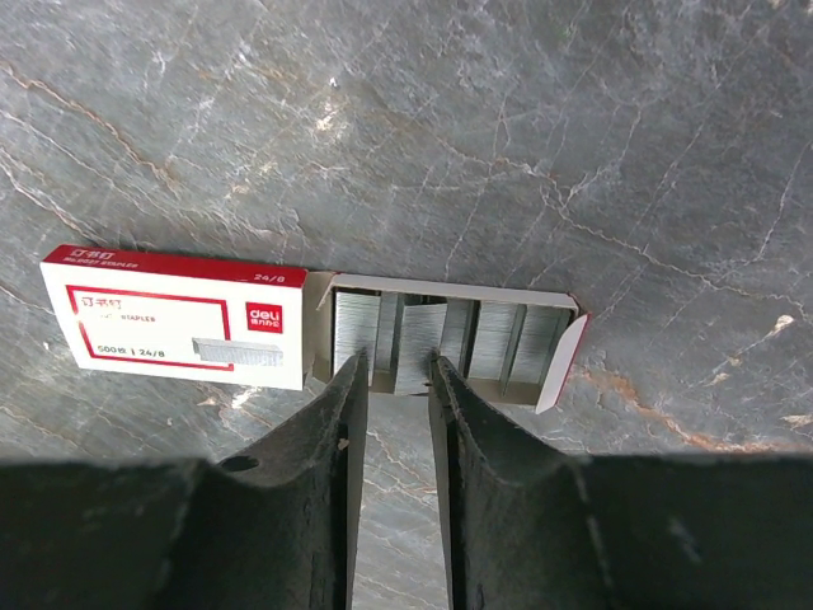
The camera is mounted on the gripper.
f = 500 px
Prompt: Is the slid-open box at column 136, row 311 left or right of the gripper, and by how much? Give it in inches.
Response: left: 2.9

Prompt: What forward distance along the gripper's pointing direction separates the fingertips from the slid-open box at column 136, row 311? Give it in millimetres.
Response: 7

